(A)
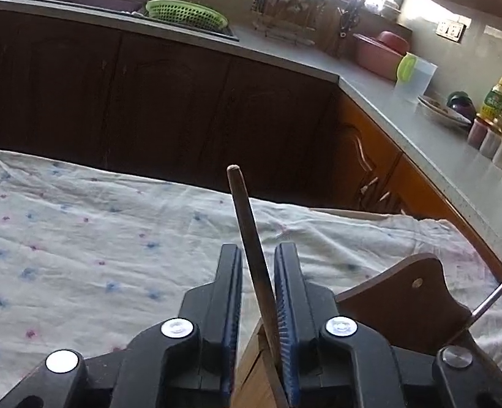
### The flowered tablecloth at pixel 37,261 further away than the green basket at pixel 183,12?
no

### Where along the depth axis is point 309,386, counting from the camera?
approximately 0.068 m

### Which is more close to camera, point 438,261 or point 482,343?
point 438,261

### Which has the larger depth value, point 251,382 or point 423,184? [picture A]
point 423,184

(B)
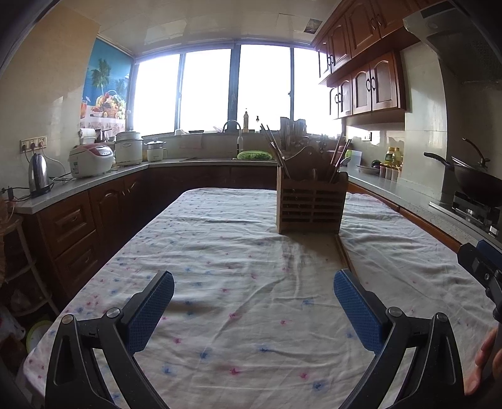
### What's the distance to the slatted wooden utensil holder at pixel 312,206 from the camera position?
approximately 0.387 m

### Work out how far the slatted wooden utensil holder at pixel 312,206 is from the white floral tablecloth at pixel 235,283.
approximately 0.228 m

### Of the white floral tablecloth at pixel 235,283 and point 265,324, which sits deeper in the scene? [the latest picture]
the white floral tablecloth at pixel 235,283

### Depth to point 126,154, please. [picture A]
approximately 1.224 m

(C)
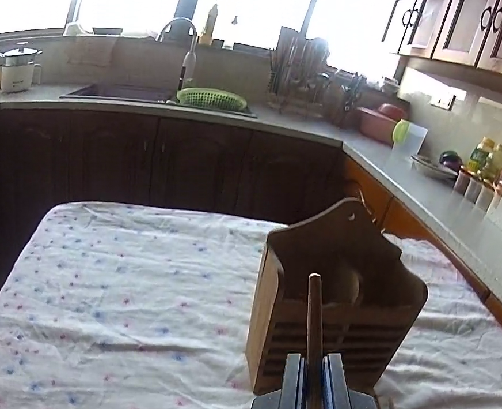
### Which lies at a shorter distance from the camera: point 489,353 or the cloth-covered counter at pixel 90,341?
the cloth-covered counter at pixel 90,341

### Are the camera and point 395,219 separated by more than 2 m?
no

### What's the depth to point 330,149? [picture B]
approximately 1.877 m

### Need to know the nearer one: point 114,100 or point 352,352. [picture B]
point 352,352

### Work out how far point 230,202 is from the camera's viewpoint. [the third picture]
approximately 1.425 m

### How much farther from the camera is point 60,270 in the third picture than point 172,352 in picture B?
0.281 m

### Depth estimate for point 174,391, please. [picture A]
approximately 0.067 m

